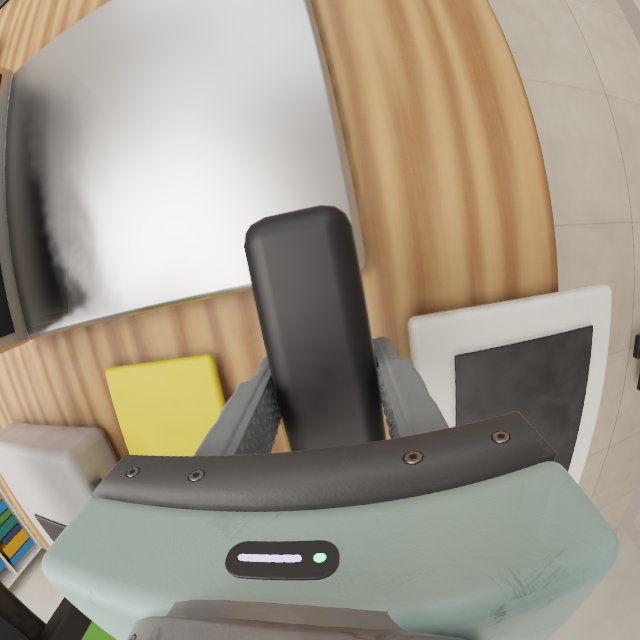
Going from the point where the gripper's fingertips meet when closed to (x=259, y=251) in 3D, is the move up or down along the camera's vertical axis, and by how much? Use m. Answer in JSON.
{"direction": "up", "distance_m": 0.055}

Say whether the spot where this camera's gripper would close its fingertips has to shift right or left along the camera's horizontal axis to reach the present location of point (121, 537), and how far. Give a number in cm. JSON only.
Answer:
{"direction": "left", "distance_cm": 4.5}

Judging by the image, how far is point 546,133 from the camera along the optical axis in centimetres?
87.2

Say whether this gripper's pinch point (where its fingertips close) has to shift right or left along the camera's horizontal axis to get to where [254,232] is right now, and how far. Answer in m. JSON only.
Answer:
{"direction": "left", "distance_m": 0.033}

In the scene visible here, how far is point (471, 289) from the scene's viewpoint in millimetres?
294

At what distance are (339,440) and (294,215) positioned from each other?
10.3cm

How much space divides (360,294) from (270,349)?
4.6cm

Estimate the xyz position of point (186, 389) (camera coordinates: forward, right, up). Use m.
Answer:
(0.320, -0.144, -0.075)

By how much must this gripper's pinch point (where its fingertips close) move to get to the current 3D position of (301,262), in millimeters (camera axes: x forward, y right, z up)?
(-54, -13, 50)

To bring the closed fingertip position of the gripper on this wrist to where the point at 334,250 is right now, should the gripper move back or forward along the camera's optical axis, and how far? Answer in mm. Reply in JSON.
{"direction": "back", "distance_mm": 55}

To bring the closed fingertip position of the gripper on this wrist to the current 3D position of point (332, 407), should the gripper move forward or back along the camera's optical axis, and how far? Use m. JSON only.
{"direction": "back", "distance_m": 0.044}

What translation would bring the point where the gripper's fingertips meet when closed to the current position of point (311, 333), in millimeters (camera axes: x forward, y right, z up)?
(-49, -9, 20)

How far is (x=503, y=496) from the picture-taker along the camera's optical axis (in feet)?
0.144

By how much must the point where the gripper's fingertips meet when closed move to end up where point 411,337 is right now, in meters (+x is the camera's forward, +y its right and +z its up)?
(0.109, 0.080, 0.010)

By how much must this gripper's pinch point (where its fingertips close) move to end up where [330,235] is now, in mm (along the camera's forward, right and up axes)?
(-56, -1, 60)

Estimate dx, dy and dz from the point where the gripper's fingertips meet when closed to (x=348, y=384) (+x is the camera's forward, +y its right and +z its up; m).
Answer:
(-0.046, 0.007, -0.002)

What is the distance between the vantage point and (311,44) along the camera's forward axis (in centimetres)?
22.8

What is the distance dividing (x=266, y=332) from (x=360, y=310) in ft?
0.137

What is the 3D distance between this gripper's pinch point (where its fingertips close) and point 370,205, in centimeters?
17.0

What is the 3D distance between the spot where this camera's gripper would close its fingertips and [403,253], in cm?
15.7
